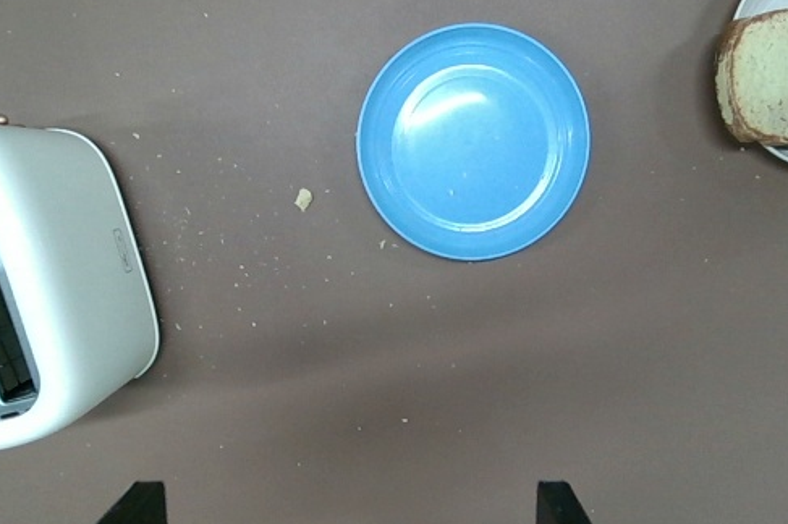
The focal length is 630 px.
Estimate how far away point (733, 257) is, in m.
0.570
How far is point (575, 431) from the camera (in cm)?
59.1
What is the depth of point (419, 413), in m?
0.588
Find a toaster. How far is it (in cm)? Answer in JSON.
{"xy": [12, 211], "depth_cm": 40.3}
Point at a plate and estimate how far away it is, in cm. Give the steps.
Pixel: (473, 133)
Edges: (474, 23), (474, 259)
Size in the image = 259 - 23 = 236 px
Real size ~ 20.0 cm
Distance from the camera = focal length * real size / size in the image = 630 * 20.0 / 236 = 53.4 cm
